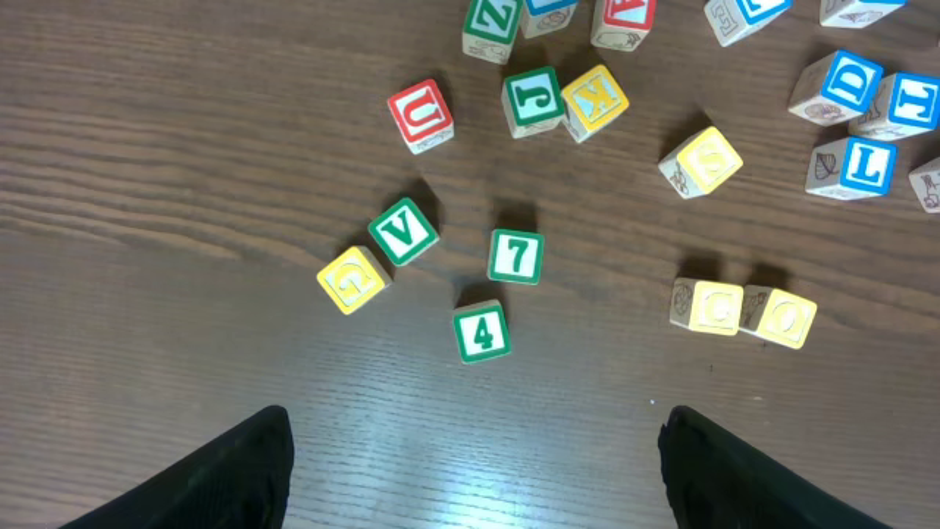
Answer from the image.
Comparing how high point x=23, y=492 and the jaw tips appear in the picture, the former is lower.
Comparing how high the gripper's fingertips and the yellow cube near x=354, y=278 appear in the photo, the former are lower.
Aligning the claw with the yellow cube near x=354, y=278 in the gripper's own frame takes 7 centimeters to the left and 6 centimeters down.
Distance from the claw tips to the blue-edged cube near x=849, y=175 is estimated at 30 centimeters.
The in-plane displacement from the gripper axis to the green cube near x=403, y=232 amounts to 4 centimeters to the left and 3 centimeters down.
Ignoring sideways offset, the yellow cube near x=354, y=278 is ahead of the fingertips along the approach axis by 18 centimeters.
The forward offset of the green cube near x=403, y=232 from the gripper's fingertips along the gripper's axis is 19 centimeters.
